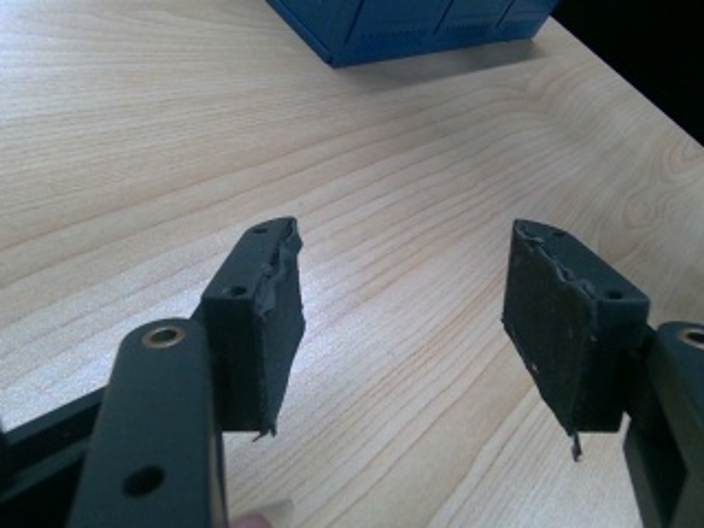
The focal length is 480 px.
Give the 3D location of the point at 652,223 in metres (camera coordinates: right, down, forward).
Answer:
(0.199, -0.027, 0.306)

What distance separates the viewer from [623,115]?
400 millimetres

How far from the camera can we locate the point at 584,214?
0.279 m

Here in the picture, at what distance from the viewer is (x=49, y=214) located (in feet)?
0.512

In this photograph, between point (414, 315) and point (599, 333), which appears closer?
point (599, 333)

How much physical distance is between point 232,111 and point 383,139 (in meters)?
0.077

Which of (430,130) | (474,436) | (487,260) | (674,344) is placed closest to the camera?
(674,344)

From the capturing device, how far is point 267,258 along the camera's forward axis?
90 millimetres

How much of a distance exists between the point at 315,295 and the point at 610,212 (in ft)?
0.711

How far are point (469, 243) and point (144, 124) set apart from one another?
149 millimetres

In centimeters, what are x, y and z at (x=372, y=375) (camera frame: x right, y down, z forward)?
(0.7, 3.8, 16.5)

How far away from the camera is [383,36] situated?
0.274m

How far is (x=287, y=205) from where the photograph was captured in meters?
0.196

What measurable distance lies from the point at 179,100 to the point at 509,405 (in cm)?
18.5

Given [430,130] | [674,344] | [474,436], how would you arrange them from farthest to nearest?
1. [430,130]
2. [474,436]
3. [674,344]

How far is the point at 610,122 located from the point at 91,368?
40.2cm

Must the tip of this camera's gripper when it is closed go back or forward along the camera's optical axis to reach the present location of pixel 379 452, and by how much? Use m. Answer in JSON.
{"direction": "forward", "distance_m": 0.043}

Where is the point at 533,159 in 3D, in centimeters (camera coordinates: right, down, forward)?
(11.4, -6.6, 29.4)

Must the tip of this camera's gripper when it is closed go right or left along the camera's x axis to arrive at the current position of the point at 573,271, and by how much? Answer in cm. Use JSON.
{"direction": "right", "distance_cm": 3.0}

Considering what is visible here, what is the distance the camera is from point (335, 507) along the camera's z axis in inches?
5.36

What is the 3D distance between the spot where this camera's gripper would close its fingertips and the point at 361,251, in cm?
8.9

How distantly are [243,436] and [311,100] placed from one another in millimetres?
169

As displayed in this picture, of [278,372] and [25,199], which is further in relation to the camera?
[25,199]

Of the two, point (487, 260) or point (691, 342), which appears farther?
point (487, 260)

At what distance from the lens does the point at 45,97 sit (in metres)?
0.182

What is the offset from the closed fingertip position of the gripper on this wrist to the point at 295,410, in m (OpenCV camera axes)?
(-0.027, 0.050, 0.041)

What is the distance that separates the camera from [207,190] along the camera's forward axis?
18.5 cm
